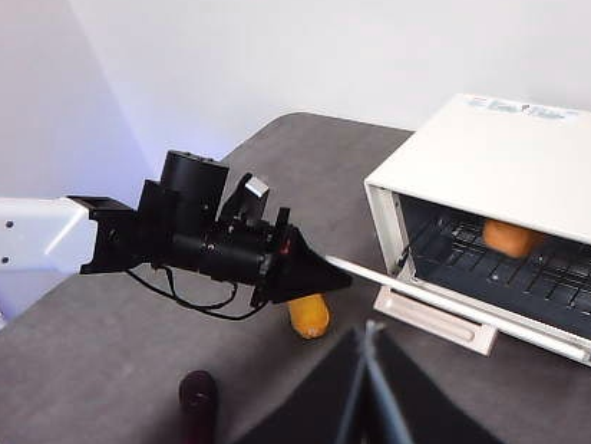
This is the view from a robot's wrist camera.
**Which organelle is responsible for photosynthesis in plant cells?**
The chloroplast carries out photosynthesis in plant cells.

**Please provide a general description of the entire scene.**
A black and white robotic arm extends from the left over a dark grey table, near a yellow-orange object. On the right stands a white toaster oven with its door open and a rounded orange-brown item on the rack inside. Dark gripper fingers appear at the bottom edge, and pale walls form the background.

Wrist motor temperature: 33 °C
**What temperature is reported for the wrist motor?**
33 °C

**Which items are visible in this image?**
A robotic arm, a toaster oven, a yellow-orange object, a rounded orange-brown item, a dark rounded object, and gripper fingers are visible.

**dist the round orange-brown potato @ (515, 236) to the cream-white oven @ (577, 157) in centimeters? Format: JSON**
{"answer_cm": 10.5}

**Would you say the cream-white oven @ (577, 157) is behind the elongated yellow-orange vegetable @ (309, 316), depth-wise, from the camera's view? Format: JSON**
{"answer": false}

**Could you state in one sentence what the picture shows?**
The picture shows a robotic arm working at a grey table beside an open white toaster oven.

